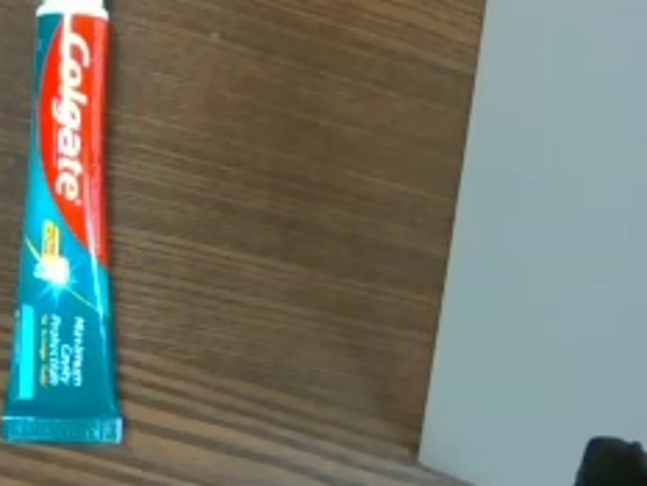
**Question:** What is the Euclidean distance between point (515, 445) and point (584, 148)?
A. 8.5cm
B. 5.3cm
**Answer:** A. 8.5cm

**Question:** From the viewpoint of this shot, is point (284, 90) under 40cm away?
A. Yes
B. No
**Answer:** A. Yes

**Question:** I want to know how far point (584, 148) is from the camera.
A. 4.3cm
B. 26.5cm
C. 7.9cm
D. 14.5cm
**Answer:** B. 26.5cm

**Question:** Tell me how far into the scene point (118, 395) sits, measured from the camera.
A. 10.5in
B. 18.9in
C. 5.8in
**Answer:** A. 10.5in

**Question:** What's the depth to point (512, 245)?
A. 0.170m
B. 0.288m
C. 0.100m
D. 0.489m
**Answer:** B. 0.288m

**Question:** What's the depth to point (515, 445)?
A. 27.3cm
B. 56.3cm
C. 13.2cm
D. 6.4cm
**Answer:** A. 27.3cm

